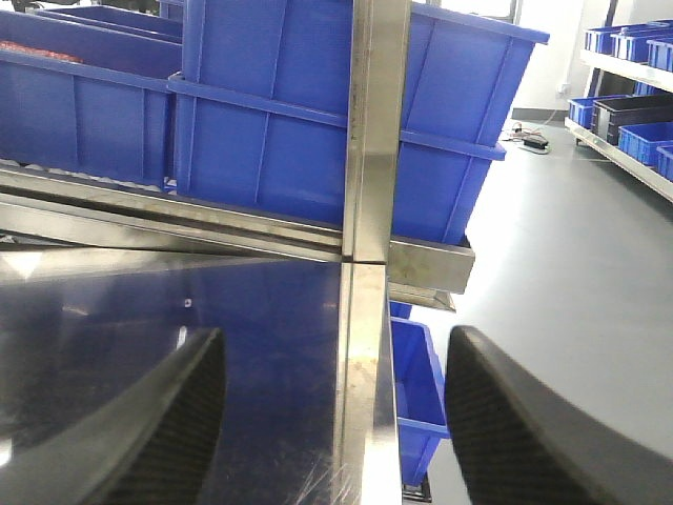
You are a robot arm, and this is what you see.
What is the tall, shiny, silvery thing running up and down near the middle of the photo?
A metal post
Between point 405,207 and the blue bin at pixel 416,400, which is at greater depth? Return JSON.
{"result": "blue bin at pixel 416,400"}
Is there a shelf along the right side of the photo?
Yes, there is.
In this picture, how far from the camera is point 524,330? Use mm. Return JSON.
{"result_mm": 2013}
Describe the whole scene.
This looks like a storage or work area, with large blue plastic bins resting on a metal frame behind a dark, glossy surface. On the right, a shelf holds smaller blue containers and a black one beside an open grey floor. Two blurry dark gripper fingers reach in from the bottom of the view.
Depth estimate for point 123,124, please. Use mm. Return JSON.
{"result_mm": 775}
